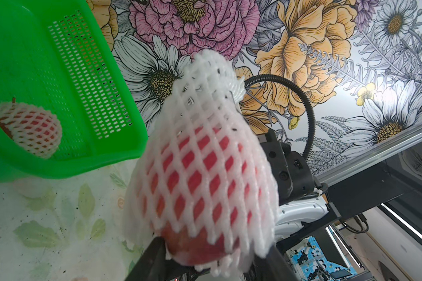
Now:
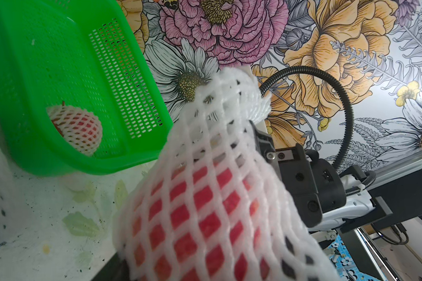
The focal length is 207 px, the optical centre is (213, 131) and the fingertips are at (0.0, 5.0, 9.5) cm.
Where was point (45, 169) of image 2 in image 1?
out of view
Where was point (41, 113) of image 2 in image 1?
out of view
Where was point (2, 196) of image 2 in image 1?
out of view
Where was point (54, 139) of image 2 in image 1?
out of view
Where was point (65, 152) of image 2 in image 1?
[14, 155]
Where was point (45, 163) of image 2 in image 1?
out of view
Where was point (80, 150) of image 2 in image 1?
[34, 152]
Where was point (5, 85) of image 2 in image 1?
out of view
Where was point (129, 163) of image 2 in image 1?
[95, 165]
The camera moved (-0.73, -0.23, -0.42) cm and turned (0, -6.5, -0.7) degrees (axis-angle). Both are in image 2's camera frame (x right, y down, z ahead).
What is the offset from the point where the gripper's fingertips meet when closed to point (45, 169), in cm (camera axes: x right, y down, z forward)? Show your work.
Same point in image 1: out of view, so can't triangulate
Depth by eye ~ 22.4 cm
Right of the camera ~ -18.1 cm
Down from the camera ~ 3.8 cm
Offset = (right, down, depth) - fingertips = (-18.1, 3.8, 22.4) - (0.0, 5.0, 9.5) = (-18.1, -1.2, 12.9) cm
If I closed now, would that point be between the fingertips? no
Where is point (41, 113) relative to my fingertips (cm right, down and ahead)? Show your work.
Same point in image 1: out of view, so can't triangulate
Depth by eye ~ 17.7 cm
Right of the camera = (x - centre x) * depth / focal length = (41 - 213) * 17.7 / 207 = -14.7 cm
Down from the camera = (y - centre y) * depth / focal length = (113 - 131) * 17.7 / 207 = -1.5 cm
Offset = (right, down, depth) - fingertips = (-14.7, -1.5, 17.7) - (0.0, 5.0, 9.5) = (-14.7, -6.5, 8.2) cm
If I closed now, would that point be between the fingertips? no
